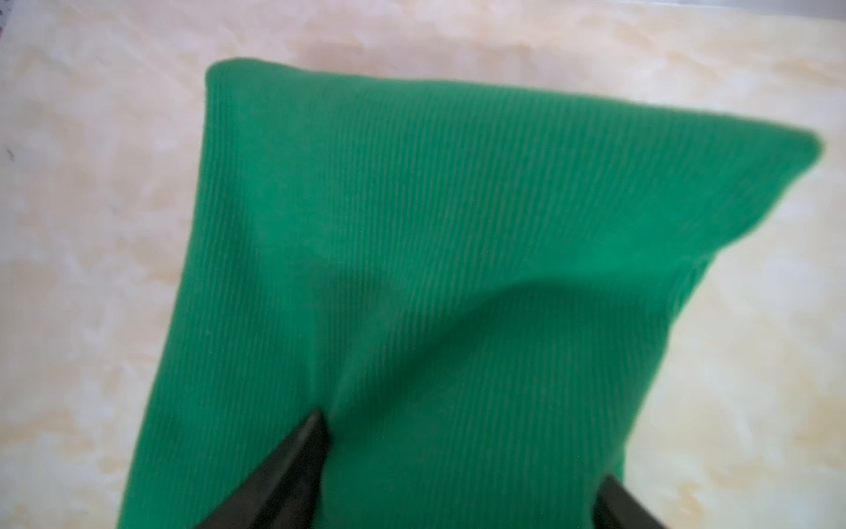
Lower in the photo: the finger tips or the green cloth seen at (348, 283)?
the finger tips
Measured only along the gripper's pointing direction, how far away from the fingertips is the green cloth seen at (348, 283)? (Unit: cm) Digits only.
1.5
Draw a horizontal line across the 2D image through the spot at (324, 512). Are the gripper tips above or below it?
above
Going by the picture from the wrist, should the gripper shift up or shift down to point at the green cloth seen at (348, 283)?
up
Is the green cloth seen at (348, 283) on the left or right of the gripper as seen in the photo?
left
